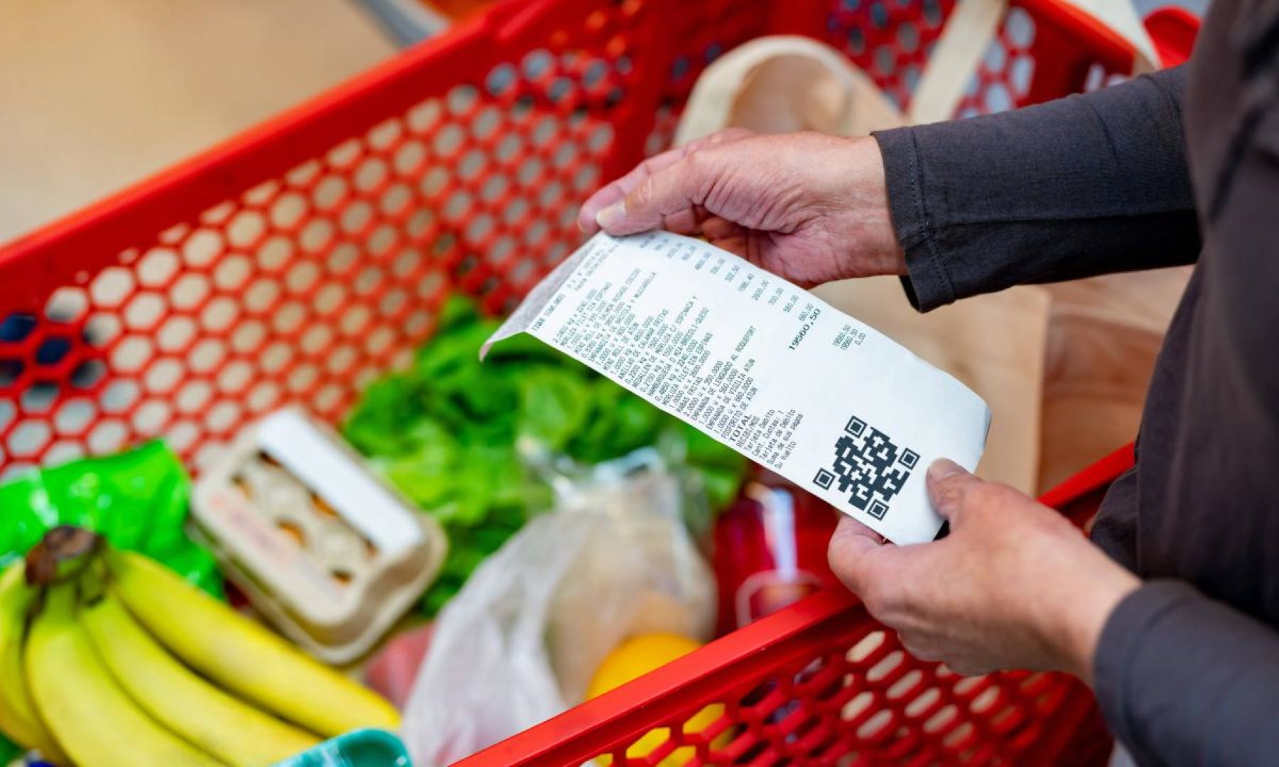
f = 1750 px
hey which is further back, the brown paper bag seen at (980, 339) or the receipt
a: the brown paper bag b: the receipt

a

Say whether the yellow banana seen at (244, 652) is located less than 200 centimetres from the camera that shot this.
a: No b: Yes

b

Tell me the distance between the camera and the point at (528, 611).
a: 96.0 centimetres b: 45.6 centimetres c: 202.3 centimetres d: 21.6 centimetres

a

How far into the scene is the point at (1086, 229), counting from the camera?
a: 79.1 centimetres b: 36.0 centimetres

a

